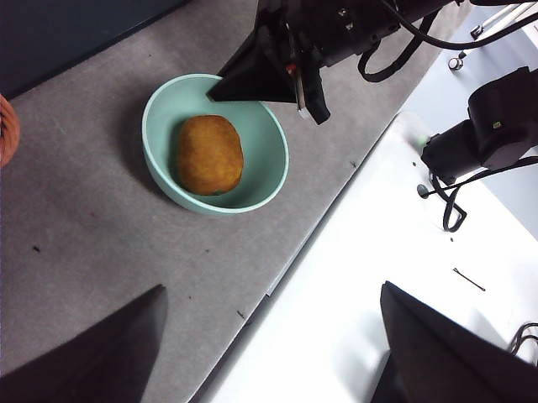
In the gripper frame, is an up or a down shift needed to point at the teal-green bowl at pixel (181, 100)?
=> up
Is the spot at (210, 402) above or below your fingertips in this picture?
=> below
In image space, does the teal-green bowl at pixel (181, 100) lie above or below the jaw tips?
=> above
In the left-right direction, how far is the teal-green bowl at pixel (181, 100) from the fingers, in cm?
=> left by 7.8 centimeters
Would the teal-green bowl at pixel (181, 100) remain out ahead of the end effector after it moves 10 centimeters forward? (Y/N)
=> Y
